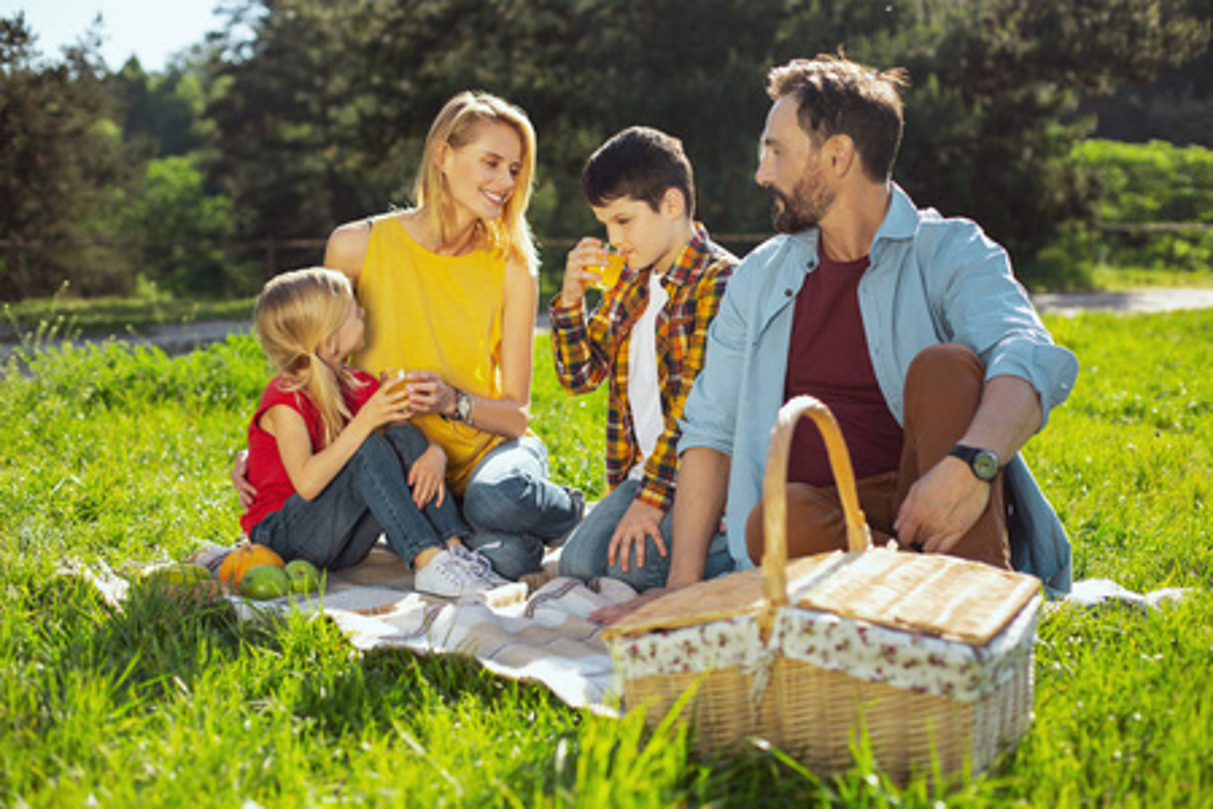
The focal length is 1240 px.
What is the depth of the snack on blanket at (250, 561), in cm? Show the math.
Edges: (217, 578), (273, 551)
Real span ≈ 18.8 cm
Apparent span = √((273 − 217)² + (578 − 551)²) = 62 px
Distance from the camera = focal length × real span / apparent span = 1240 × 18.8 / 62 = 376.0 cm
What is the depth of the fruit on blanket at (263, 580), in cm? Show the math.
Edges: (237, 585), (290, 585)
Real span ≈ 15.1 cm
Apparent span = 290 − 237 = 53 px
Distance from the camera = focal length × real span / apparent span = 1240 × 15.1 / 53 = 353.3 cm
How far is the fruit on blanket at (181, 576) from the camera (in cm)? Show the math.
Edges: (145, 574), (210, 576)
Real span ≈ 18.6 cm
Apparent span = √((210 − 145)² + (576 − 574)²) = 65 px
Distance from the camera = focal length × real span / apparent span = 1240 × 18.6 / 65 = 354.8 cm
